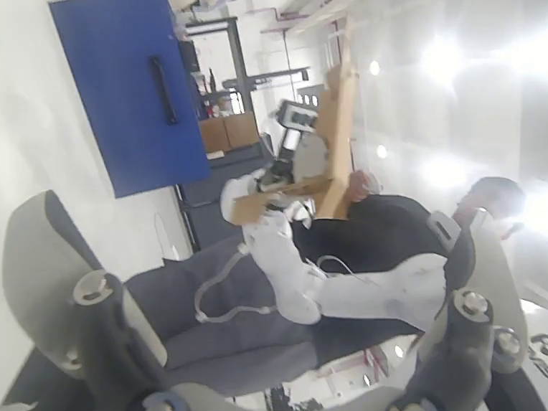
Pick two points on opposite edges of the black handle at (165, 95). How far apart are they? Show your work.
Actual size ≈ 13.6 cm
Endpoints: (154, 56), (173, 124)
Apparent size = √((173 - 154)² + (124 - 56)²) = 71 px
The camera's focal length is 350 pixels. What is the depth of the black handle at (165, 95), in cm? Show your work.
Depth = focal length · actual size / apparent size = 350 · 13.6 / 71 = 67.0 cm
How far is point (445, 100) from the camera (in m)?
6.274
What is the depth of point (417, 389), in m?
0.068
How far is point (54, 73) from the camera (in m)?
0.524
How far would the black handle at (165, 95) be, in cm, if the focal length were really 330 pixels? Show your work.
Depth = focal length · actual size / apparent size = 330 · 13.6 / 71 = 63.2 cm
